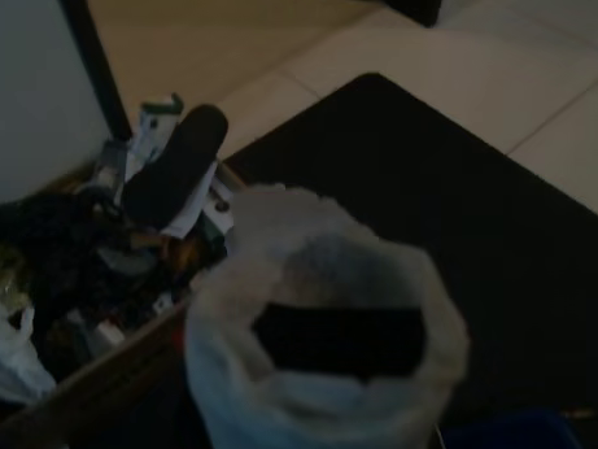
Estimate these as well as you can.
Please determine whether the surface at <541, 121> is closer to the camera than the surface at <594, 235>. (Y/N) N
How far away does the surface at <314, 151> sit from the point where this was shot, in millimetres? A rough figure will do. 1021 mm
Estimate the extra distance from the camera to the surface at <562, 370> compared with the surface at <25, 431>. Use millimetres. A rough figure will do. 200 mm
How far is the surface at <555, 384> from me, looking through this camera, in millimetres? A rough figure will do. 754 mm
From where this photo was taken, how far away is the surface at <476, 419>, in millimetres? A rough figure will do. 724 mm
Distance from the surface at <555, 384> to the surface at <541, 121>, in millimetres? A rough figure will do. 574 mm
